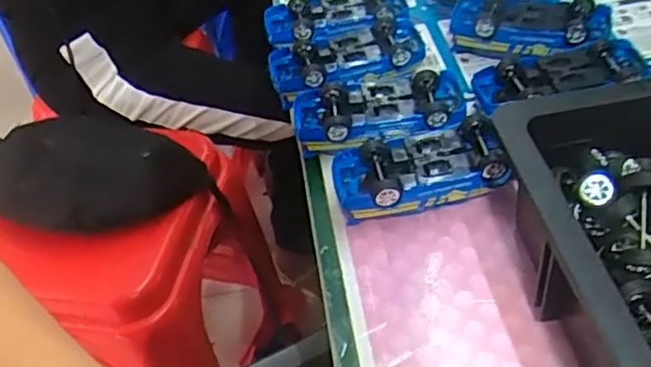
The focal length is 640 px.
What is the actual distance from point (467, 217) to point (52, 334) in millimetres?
294

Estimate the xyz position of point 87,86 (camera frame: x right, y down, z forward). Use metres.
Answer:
(-0.367, -0.149, 0.982)

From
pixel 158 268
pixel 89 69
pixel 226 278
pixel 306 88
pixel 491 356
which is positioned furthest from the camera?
pixel 226 278

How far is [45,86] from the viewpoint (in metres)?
1.052

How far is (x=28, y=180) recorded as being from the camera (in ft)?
2.541

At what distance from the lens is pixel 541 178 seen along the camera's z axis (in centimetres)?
35.9

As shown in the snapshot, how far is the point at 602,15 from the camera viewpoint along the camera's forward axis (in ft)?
1.979

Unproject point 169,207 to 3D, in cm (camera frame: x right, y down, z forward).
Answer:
(-18.5, 2.8, 75.8)

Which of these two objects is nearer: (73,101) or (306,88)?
(306,88)

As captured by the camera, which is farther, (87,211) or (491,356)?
(87,211)

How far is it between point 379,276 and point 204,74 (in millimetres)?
847

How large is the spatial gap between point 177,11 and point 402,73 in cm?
72.4

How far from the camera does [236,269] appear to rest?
3.959 feet

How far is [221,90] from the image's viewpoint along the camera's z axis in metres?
1.195

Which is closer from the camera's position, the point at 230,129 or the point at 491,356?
the point at 491,356

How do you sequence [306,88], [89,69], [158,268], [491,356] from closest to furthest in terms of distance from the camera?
[491,356] < [306,88] < [158,268] < [89,69]

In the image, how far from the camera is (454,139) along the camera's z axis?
48.3 cm

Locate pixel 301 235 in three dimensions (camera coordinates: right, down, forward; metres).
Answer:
(-0.044, 0.094, 1.164)

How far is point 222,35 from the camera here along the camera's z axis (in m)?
1.598

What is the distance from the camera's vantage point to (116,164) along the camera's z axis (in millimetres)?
751

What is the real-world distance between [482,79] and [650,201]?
0.738 feet

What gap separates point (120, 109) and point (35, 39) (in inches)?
6.70

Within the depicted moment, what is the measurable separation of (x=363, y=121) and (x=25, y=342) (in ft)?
0.957
